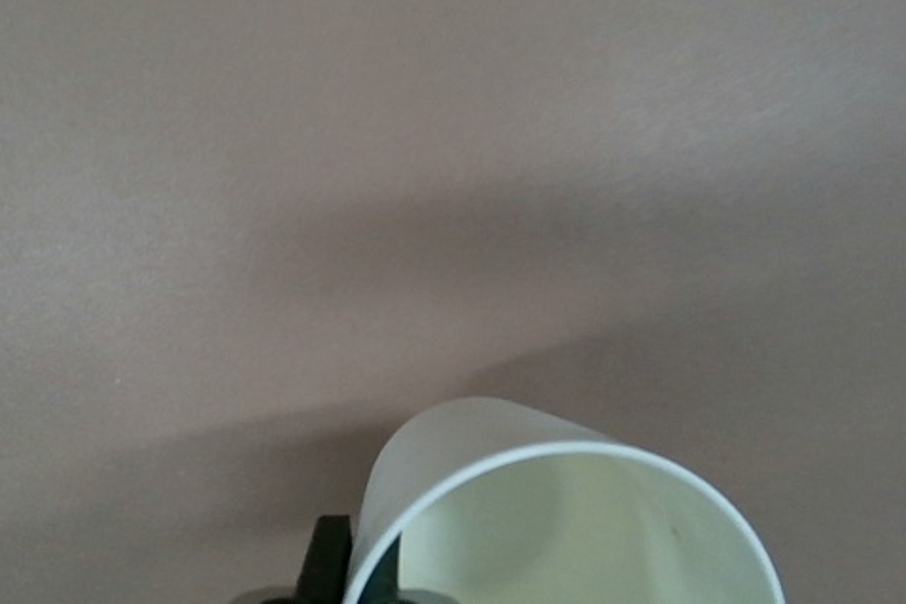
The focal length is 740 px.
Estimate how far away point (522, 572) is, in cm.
20.1
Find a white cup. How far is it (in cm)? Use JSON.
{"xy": [519, 510], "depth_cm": 20.1}
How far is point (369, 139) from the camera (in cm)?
23.6
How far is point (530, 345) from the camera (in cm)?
24.8
